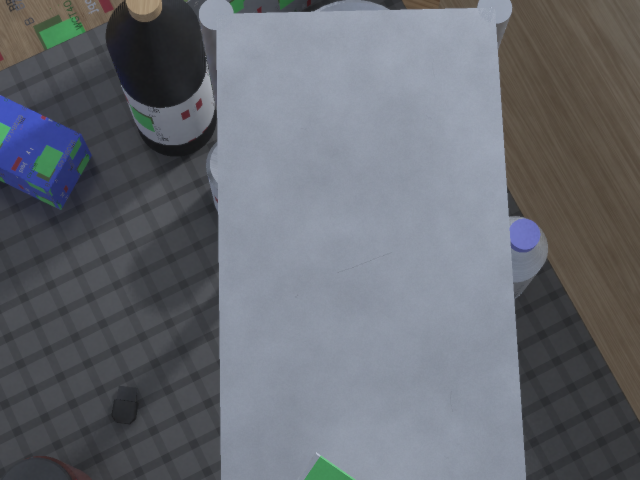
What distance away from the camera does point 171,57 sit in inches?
47.44

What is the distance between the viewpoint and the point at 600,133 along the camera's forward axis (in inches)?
62.87

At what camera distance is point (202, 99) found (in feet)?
4.37

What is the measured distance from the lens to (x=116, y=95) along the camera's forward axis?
4.787 ft

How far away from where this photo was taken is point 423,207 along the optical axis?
76.6 cm

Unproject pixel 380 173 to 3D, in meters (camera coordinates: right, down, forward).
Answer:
(0.035, -0.039, 0.771)

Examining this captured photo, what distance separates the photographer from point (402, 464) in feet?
2.40

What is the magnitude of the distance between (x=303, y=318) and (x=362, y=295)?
36mm

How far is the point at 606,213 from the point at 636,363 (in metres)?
0.28

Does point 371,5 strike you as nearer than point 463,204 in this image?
No

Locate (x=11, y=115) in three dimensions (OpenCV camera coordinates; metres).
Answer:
(-0.320, -0.129, 1.375)

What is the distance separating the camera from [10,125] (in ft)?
4.50

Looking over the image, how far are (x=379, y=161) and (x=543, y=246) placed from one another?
1.797 ft

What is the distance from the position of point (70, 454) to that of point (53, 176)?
11.26 inches

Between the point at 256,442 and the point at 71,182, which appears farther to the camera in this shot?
the point at 71,182

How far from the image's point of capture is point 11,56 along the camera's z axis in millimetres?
2401

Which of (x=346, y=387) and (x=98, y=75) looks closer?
(x=346, y=387)

